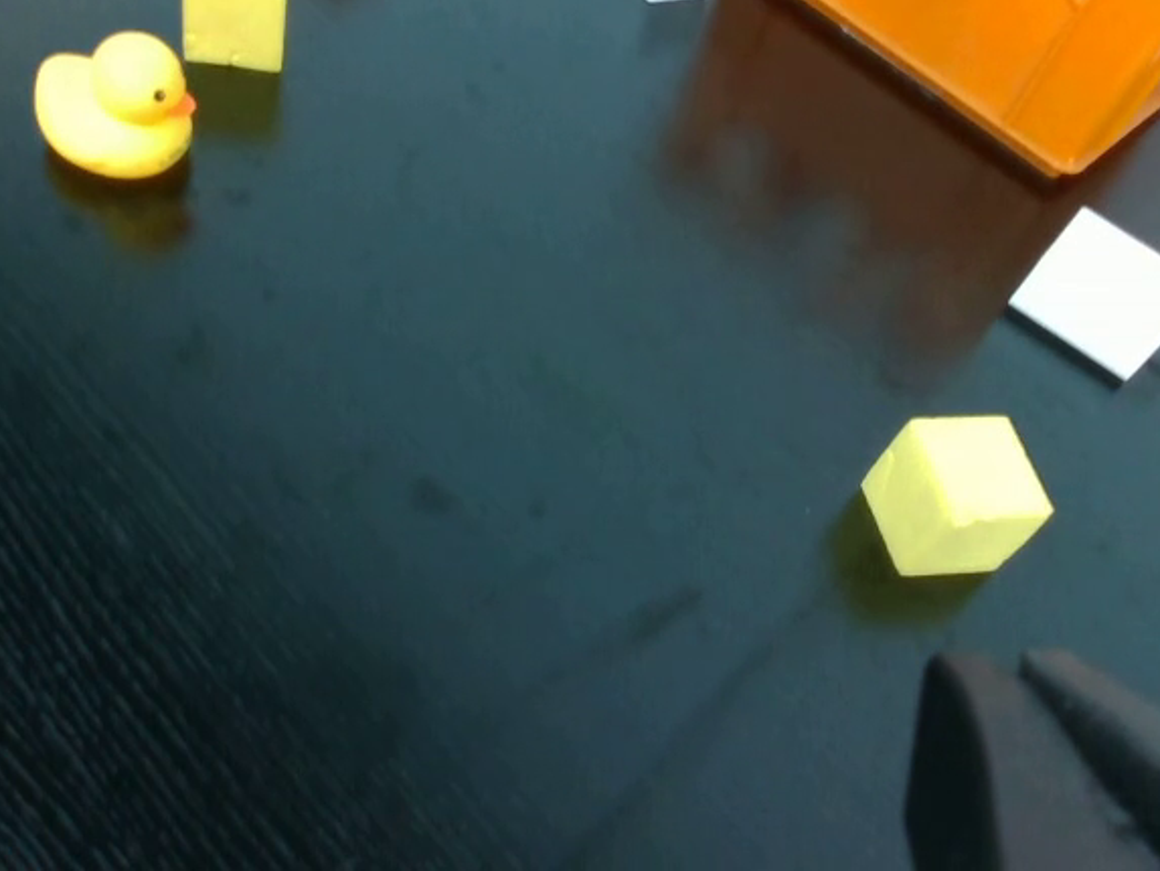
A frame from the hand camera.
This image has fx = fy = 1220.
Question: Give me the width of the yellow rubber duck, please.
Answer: About 0.048m

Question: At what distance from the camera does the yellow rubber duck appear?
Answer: About 0.392m

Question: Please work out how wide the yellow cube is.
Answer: About 0.050m

